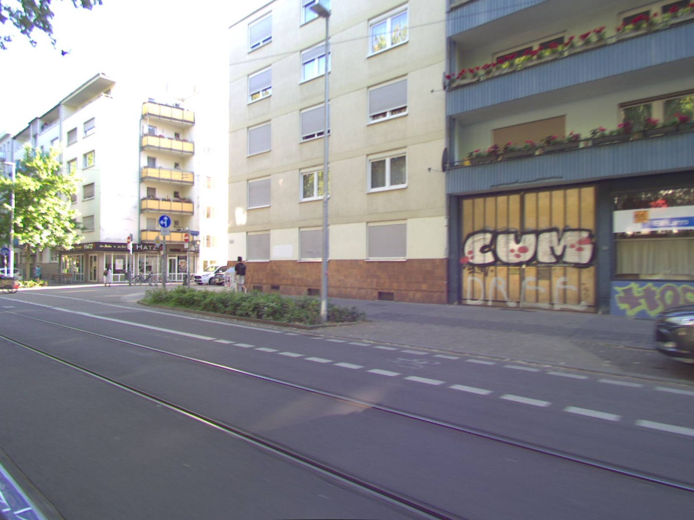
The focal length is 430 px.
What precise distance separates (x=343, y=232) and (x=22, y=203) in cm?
2676

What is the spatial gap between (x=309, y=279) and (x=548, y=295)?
1015 centimetres

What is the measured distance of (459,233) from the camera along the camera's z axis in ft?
50.8

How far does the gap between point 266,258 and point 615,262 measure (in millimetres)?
15053

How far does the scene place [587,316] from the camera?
12216 millimetres

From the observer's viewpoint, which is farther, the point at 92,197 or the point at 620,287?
the point at 92,197

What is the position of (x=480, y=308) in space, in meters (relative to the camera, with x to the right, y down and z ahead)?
(4.46, 1.59, 14.67)

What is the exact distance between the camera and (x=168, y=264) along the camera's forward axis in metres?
39.9

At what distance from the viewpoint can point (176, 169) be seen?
40.9 meters

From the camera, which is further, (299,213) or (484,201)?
(299,213)

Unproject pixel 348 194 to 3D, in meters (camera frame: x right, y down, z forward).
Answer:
(0.06, -2.73, 18.56)

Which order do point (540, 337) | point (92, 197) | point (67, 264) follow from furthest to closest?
1. point (67, 264)
2. point (92, 197)
3. point (540, 337)

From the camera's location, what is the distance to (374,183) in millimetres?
18302

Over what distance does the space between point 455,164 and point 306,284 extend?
8506mm

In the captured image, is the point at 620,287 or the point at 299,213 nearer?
the point at 620,287

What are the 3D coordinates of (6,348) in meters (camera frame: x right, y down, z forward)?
(-6.28, 1.58, 7.75)

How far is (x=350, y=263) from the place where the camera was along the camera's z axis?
18351mm

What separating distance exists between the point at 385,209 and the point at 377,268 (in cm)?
234

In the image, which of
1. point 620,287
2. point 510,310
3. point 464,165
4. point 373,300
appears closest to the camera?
point 620,287

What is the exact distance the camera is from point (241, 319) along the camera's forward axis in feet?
43.7

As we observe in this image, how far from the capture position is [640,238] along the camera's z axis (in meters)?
14.4

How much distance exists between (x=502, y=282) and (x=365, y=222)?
19.6 ft

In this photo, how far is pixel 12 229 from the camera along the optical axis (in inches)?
1172
